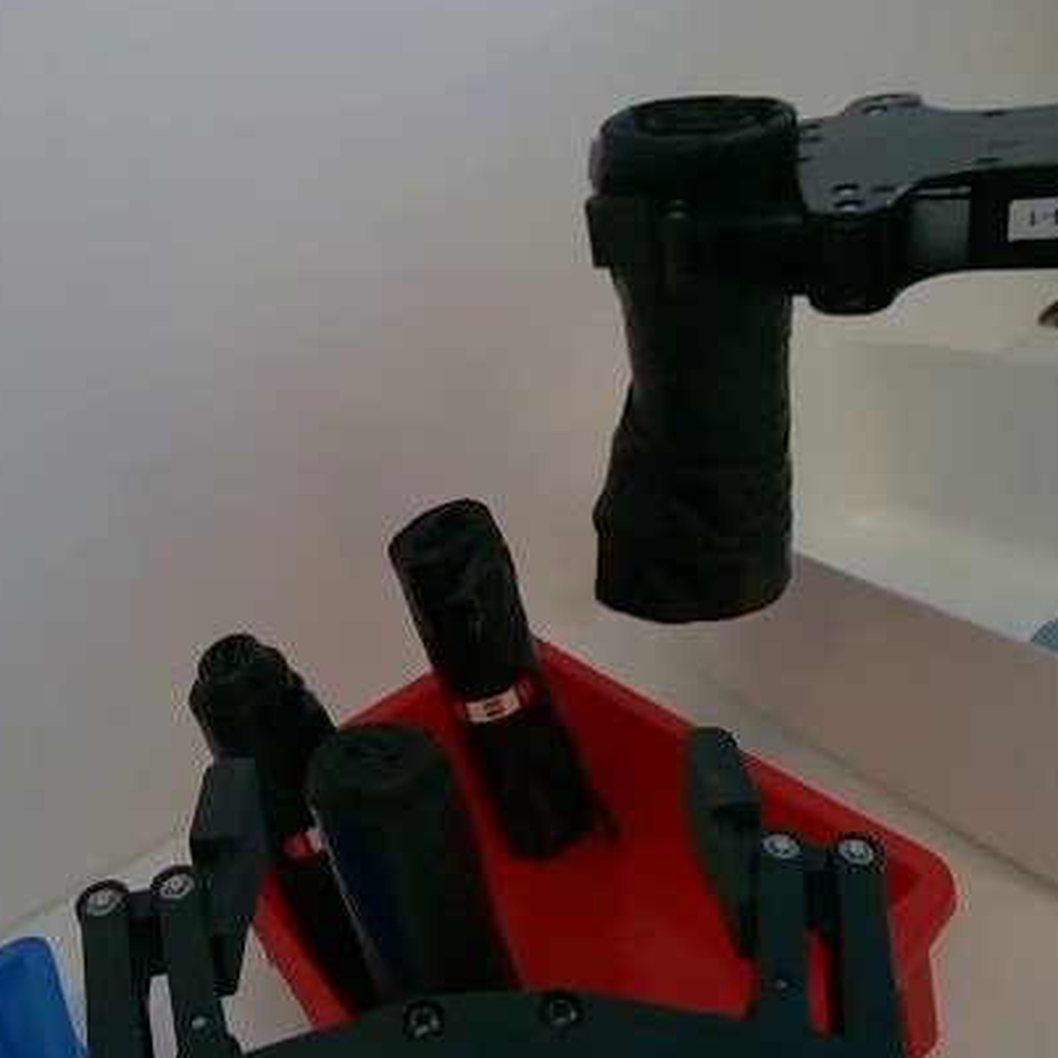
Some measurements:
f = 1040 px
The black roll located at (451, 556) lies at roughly 39.2 cm from the camera.
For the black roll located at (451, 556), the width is 4.0 cm.
